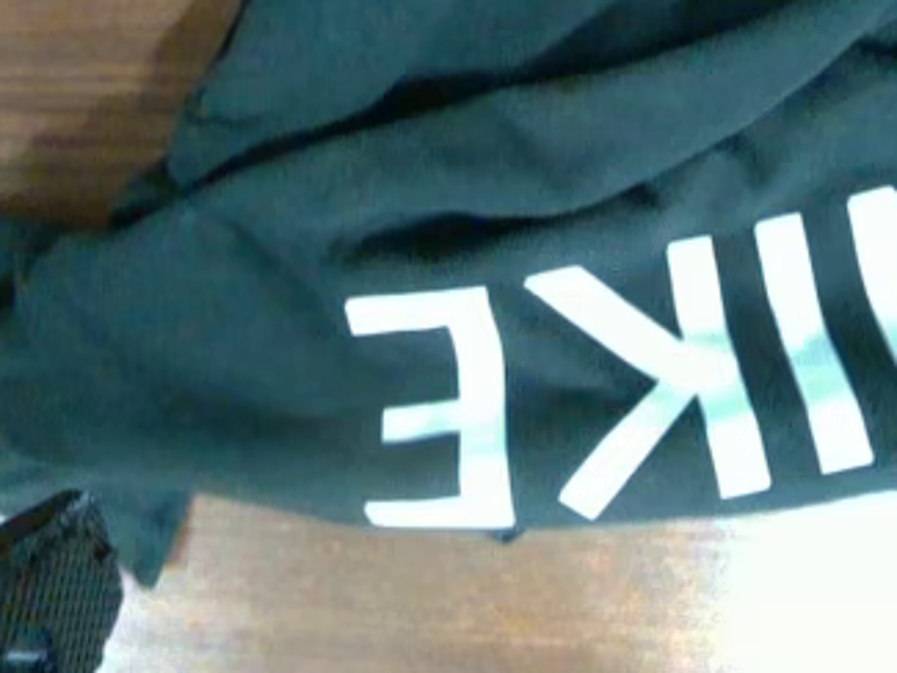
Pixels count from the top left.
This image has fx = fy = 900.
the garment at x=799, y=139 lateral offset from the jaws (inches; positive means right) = 3
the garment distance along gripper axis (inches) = 7
